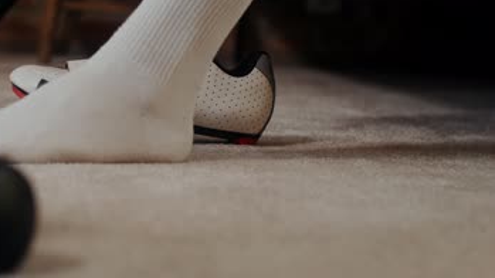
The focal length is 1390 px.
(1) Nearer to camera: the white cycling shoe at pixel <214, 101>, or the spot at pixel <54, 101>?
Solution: The spot at pixel <54, 101>
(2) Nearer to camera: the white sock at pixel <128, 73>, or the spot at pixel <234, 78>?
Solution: The white sock at pixel <128, 73>
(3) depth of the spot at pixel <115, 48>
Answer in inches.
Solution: 51.2 in
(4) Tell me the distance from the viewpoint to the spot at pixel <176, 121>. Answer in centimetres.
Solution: 132.7 cm
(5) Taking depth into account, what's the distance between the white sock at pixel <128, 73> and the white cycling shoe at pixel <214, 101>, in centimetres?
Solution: 21.3 cm
